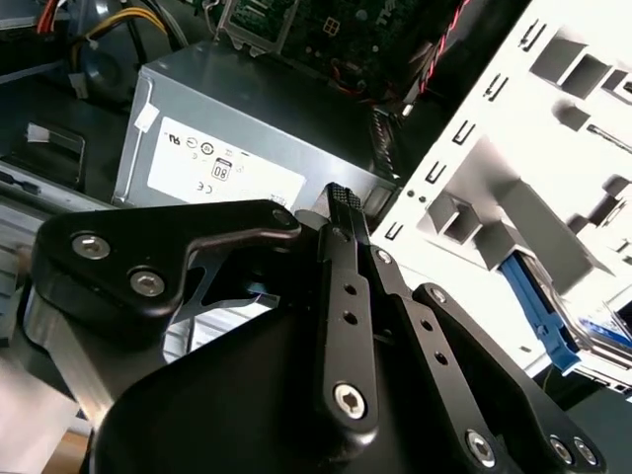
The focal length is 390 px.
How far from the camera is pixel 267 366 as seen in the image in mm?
73

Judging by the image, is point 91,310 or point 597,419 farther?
point 597,419

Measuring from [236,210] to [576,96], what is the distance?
31.1 centimetres

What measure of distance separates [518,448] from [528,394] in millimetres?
12

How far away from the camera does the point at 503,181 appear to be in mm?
368

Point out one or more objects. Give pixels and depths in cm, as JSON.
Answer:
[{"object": "matte links", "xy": [343, 297], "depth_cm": 8.9}, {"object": "disk", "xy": [538, 301], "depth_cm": 31.8}, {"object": "pale grey fixture", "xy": [474, 189], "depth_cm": 37.4}]

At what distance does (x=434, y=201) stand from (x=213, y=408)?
0.35m

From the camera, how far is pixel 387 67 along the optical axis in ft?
0.85

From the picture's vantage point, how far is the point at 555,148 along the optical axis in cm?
34.9

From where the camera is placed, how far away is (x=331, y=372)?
0.220ft

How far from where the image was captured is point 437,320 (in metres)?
0.11

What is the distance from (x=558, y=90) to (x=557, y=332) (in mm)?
198

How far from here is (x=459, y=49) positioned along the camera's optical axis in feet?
0.56

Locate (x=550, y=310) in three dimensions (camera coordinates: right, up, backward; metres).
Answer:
(0.186, -0.059, -0.305)

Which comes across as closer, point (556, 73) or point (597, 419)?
point (556, 73)

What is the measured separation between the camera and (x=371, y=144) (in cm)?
24.8

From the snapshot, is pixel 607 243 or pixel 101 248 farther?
pixel 607 243

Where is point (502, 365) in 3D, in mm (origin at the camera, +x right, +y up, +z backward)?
(46, -32, -96)
